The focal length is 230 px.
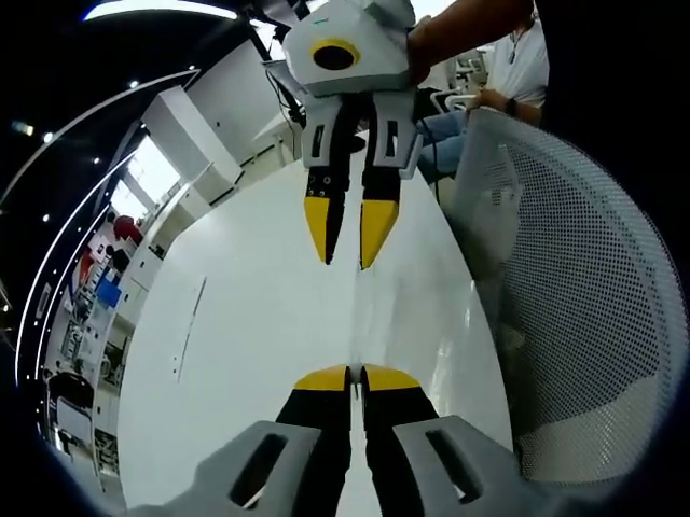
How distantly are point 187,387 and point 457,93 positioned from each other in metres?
2.095

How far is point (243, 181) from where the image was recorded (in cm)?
352.7

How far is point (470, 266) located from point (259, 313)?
340mm

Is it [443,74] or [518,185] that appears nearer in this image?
[518,185]

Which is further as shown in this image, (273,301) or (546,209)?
(273,301)

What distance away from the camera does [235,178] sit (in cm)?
363.9

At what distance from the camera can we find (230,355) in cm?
33.0

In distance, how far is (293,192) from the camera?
1.940 feet

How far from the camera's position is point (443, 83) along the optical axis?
1315 mm

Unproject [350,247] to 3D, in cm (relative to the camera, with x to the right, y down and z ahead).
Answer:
(-0.2, -1.9, 36.9)

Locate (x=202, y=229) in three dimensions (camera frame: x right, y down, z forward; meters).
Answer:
(-0.622, -0.121, 0.798)

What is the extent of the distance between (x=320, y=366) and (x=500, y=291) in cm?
23.7

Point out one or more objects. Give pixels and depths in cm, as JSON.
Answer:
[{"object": "white counter", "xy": [248, 322], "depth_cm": 36.0}]

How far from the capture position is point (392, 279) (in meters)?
0.299

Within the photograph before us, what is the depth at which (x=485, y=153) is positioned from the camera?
0.217 meters

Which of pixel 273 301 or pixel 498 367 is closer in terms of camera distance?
pixel 498 367

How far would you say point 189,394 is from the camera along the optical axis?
30.7 centimetres

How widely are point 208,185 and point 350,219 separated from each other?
13.083ft
